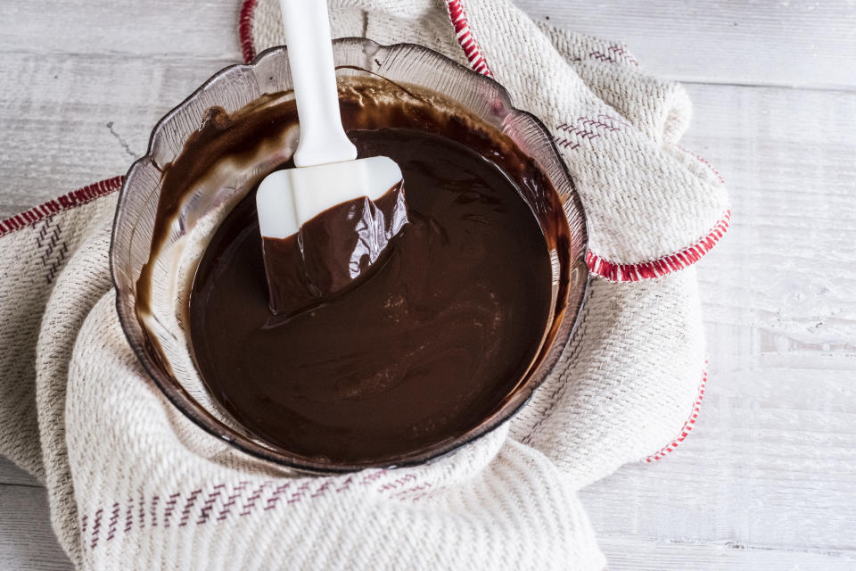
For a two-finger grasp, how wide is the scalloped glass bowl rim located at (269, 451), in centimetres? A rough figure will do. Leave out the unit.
21

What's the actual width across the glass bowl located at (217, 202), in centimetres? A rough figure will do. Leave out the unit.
23

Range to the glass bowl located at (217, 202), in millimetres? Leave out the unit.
656

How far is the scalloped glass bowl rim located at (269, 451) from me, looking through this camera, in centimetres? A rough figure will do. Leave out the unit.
56

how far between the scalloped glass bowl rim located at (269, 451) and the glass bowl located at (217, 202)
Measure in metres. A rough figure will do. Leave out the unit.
0.15

